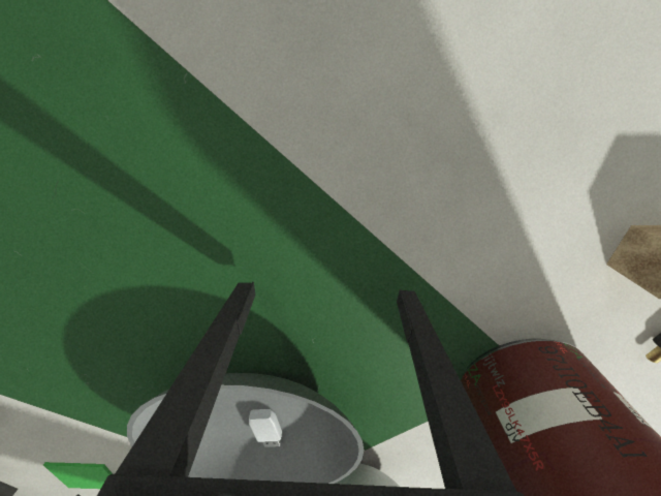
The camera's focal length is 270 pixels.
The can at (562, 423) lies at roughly 4.6 inches from the camera.
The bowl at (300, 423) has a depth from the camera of 7.7 inches.
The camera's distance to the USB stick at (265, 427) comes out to 7.2 inches.
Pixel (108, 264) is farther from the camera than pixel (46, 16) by 1.9 inches.
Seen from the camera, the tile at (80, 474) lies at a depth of 9.8 inches.
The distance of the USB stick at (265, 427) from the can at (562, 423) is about 6.5 inches.
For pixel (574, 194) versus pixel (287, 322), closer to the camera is pixel (574, 194).
